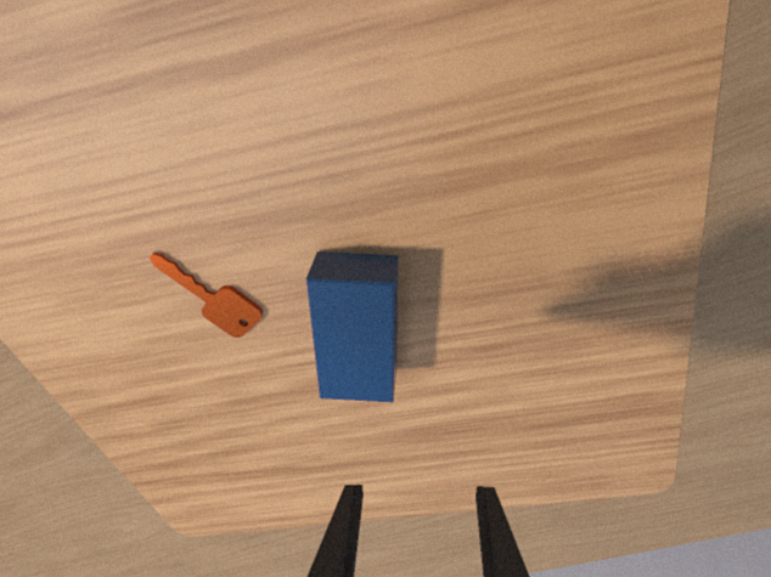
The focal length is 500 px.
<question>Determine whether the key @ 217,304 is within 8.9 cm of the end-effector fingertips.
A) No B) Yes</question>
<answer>A)</answer>
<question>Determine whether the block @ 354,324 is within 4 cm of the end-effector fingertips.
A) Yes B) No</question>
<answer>B)</answer>
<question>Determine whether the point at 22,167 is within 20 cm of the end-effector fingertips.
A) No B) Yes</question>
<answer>B)</answer>
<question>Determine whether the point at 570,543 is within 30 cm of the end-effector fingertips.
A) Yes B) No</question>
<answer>A)</answer>
